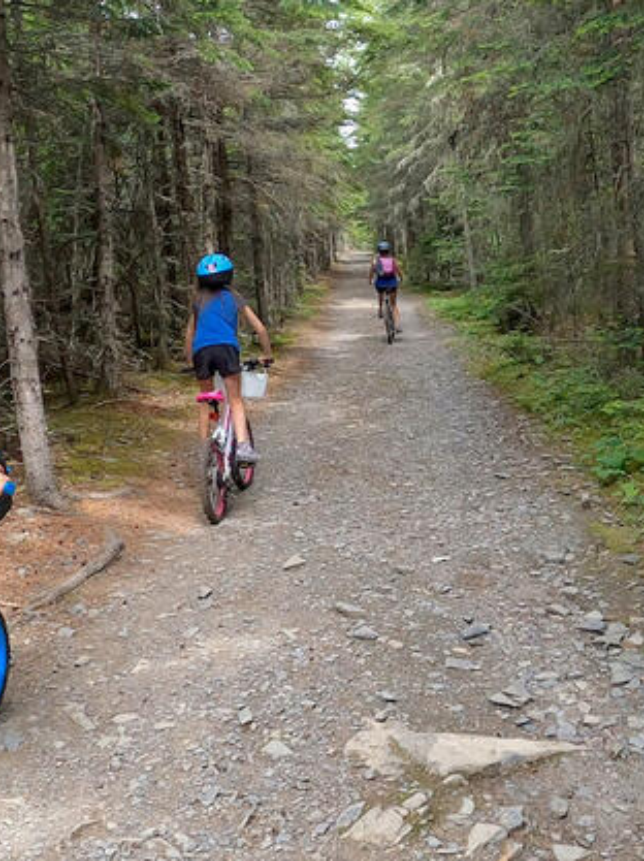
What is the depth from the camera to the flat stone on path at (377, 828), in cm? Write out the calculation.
Opposite edges: (345, 832), (411, 828)
Actual size across the view ≈ 26.8 cm
Size in pixels = sqrt((411 - 345)^2 + (832 - 828)^2) = 66 px
Focal length ≈ 860 px
Depth = focal length * actual size / size in pixels = 860 * 26.8 / 66 = 349.2 cm
